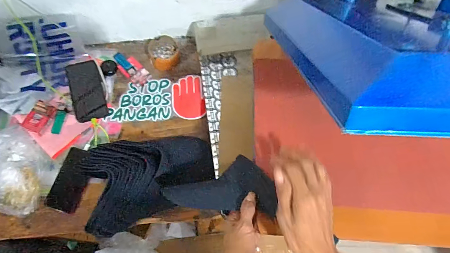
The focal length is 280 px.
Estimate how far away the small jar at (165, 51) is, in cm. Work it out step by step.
Edge pixels: (163, 35), (163, 71)
Real size parallel to the image plane ~ 10.1 cm
Size in pixels = 71 - 35 = 36 px
Distance = focal length * real size / size in pixels = 280 * 10.1 / 36 = 78.6 cm
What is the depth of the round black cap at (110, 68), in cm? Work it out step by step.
Edge pixels: (100, 68), (118, 68)
Real size parallel to the image plane ~ 4.8 cm
Size in pixels = 118 - 100 = 18 px
Distance = focal length * real size / size in pixels = 280 * 4.8 / 18 = 74.7 cm
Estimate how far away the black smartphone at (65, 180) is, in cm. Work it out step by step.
Edge pixels: (86, 151), (58, 210)
Real size parallel to the image plane ~ 15.6 cm
Size in pixels = sqrt((86 - 58)**2 + (210 - 151)**2) = 65 px
Distance = focal length * real size / size in pixels = 280 * 15.6 / 65 = 67.2 cm
